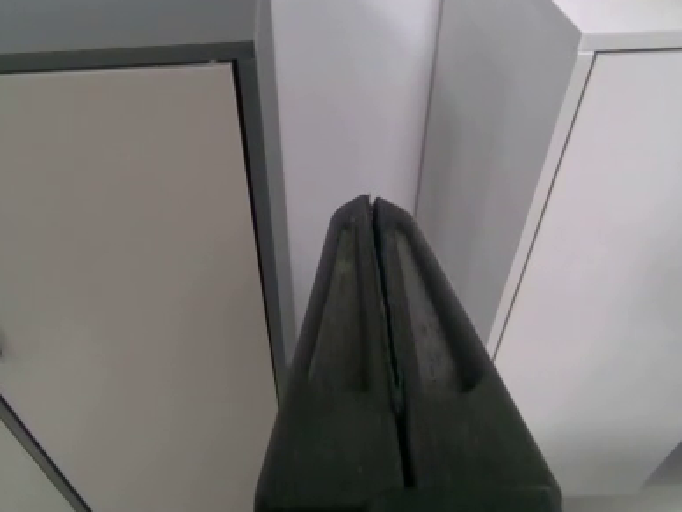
Q1. Which of the spot at pixel <57, 248> or the spot at pixel <92, 410> is the shorter distance from the camera? Use a full sentence.
A1. From the camera's viewpoint, the closer of the spot at pixel <57, 248> and the spot at pixel <92, 410> is the spot at pixel <57, 248>.

Q2. Say how far the spot at pixel <463, 97> is from the spot at pixel <92, 410>. Use a full sentence.
A2. Going straight from the spot at pixel <463, 97> to the spot at pixel <92, 410> covers 18.7 inches.

Q3. Please tell me the depth of the spot at pixel <259, 169> as seen from the camera. Use a full sentence.
A3. The spot at pixel <259, 169> has a depth from the camera of 14.8 inches.

